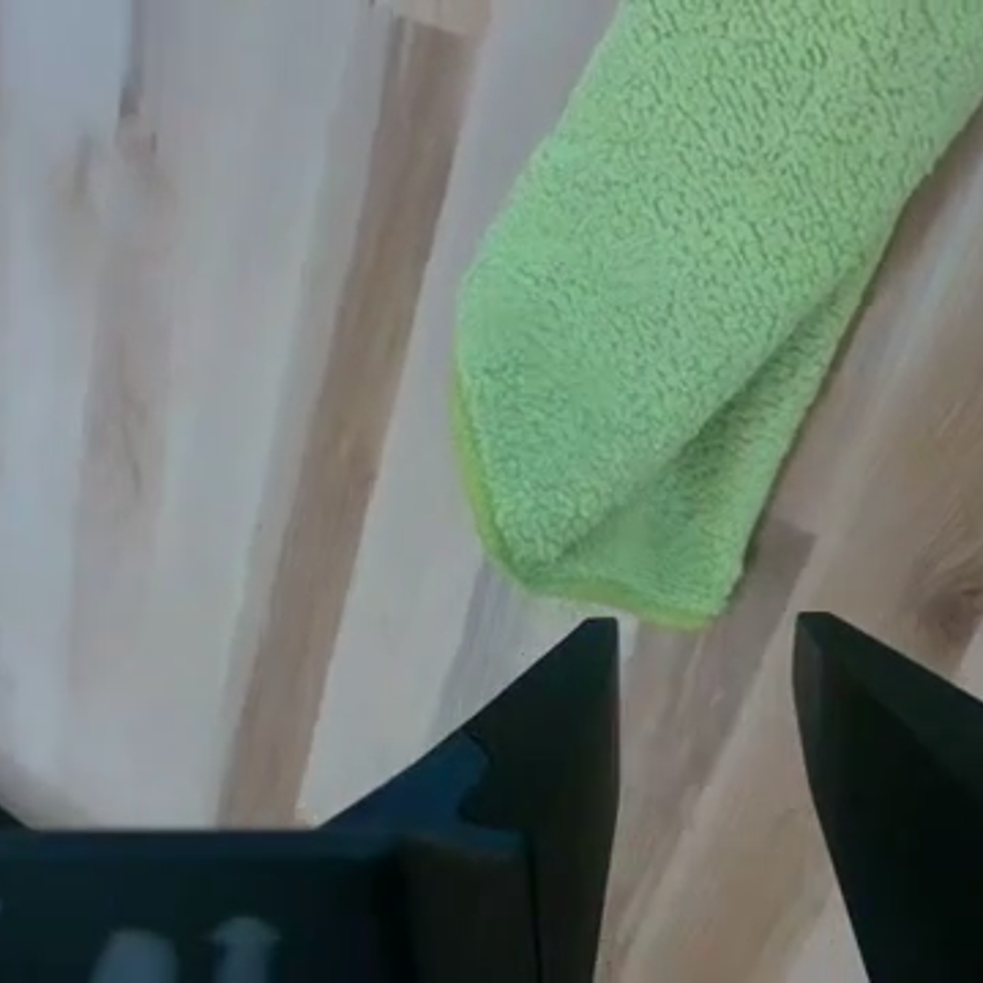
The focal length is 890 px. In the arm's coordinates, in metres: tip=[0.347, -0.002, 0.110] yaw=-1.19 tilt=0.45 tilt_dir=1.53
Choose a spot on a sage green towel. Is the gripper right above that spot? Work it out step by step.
Sage green towel: at (765, 113)
Going straight down, the gripper lands at: (858, 502)
Error right in the picture ≈ -0.016 m
Error up in the picture ≈ 0.084 m
Picture right, in the arm's axes = (cos(yaw), sin(yaw)) = (cos(-1.19), sin(-1.19)) = (0.372, -0.928)
Picture up, in the arm's axes = (-sin(yaw), cos(yaw)) = (0.928, 0.372)
Move = error right × picture right + error up × picture up = -0.016 × (0.372, -0.928) + 0.084 × (0.928, 0.372) = (0.072, 0.046) m
Target = tip + move = (0.347, -0.002) + (0.072, 0.046) = (0.419, 0.044) m
Length of the move = √(0.072² + 0.046²) = 0.085 m
Lined up (within 0.02 m)? 0.085 ≥ 0.02, so no
